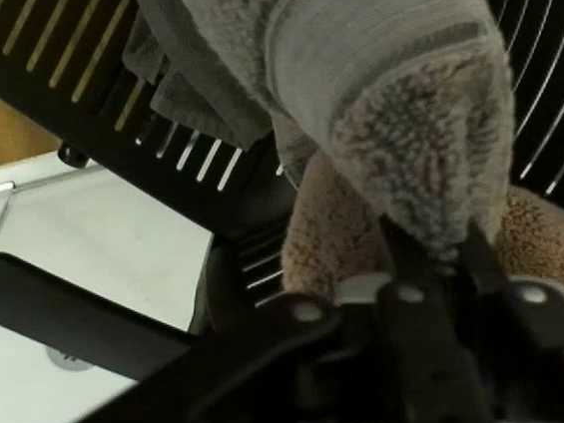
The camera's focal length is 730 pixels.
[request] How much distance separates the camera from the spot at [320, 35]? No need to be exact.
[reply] 17 cm
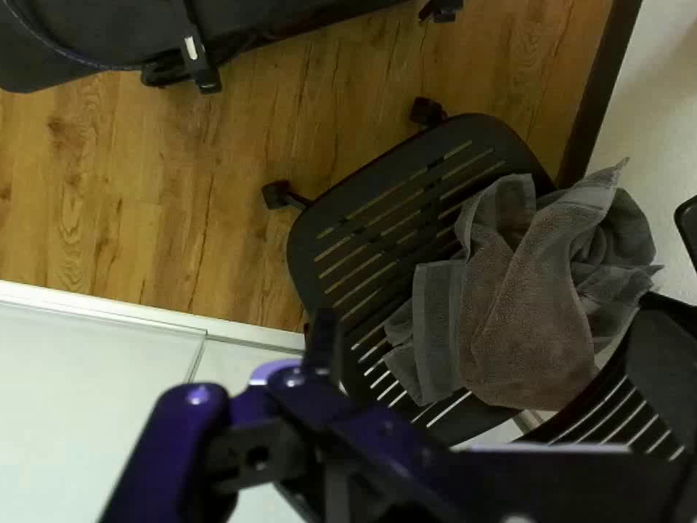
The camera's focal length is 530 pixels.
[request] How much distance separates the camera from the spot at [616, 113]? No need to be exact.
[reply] 119 cm
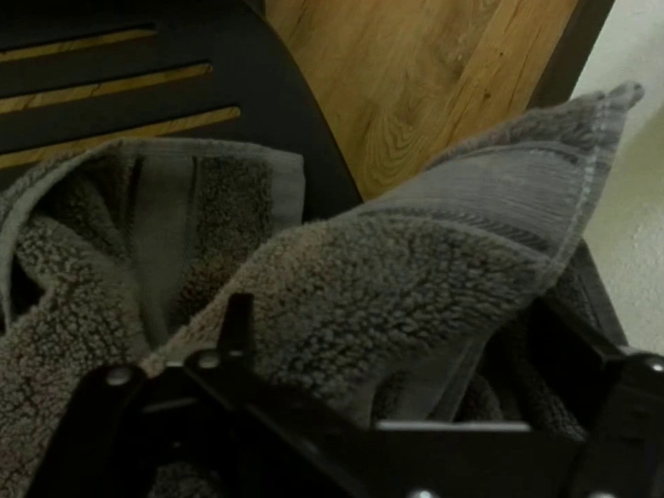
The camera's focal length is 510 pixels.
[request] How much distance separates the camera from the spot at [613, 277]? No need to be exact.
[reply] 54 cm
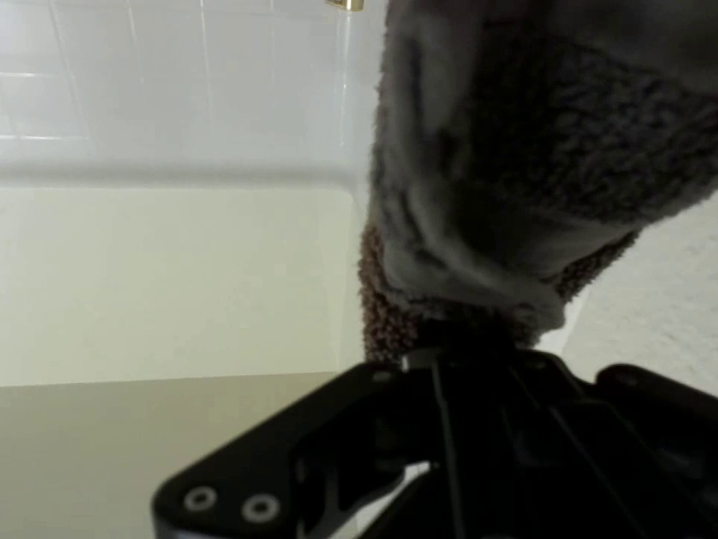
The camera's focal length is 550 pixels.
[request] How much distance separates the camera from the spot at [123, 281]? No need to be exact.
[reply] 117 cm
